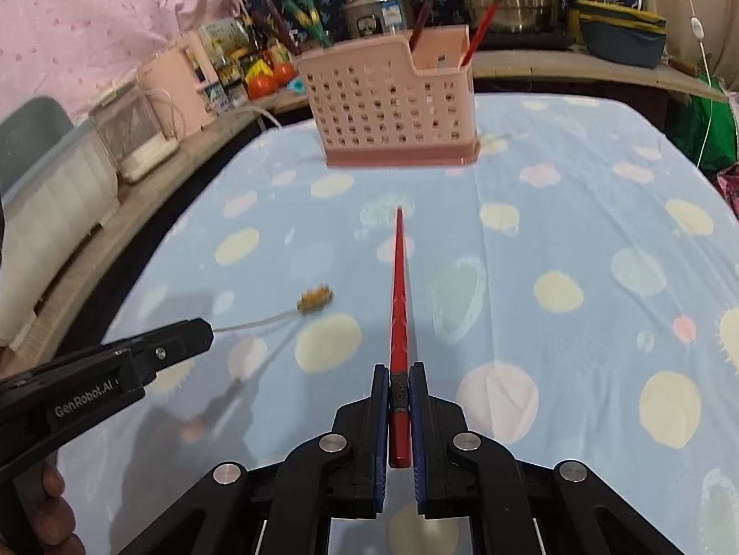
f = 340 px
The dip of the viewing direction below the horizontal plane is 44 degrees.
